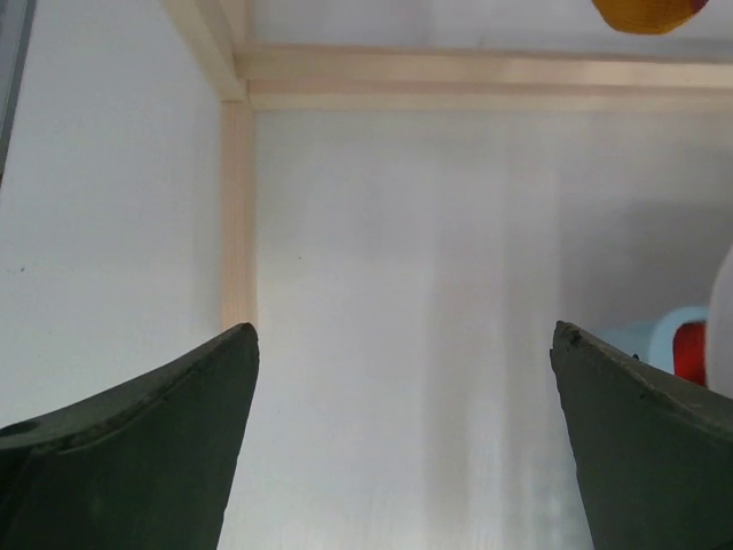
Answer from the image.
depth from camera for the spot at pixel (x=621, y=95)
Report lengths in cm.
Approx. 26.8 cm
If you stretched a string from the spot at pixel (x=621, y=95) straight to the spot at pixel (x=62, y=526), how long would it be in cm?
Approx. 30.4 cm
Find the real distance, not the image one, between the spot at pixel (x=647, y=470) and the spot at pixel (x=478, y=520). Report lengths in cm.
Approx. 18.8 cm
So which is further, the spot at pixel (x=328, y=382) or the spot at pixel (x=112, y=509)?
The spot at pixel (x=328, y=382)
Straight-line distance, the spot at pixel (x=440, y=519) to the spot at pixel (x=112, y=509) in cm?
Approx. 20.7 cm
Which one is more in the foreground, the spot at pixel (x=62, y=526) or the spot at pixel (x=478, y=520)?
The spot at pixel (x=62, y=526)
Estimate the distance between the camera and the spot at pixel (x=647, y=470). Report lengths in cm.
Approx. 8.6 cm
Give the depth of the spot at pixel (x=440, y=519) relative to the camera. Report lengths in cm.
Approx. 24.9 cm
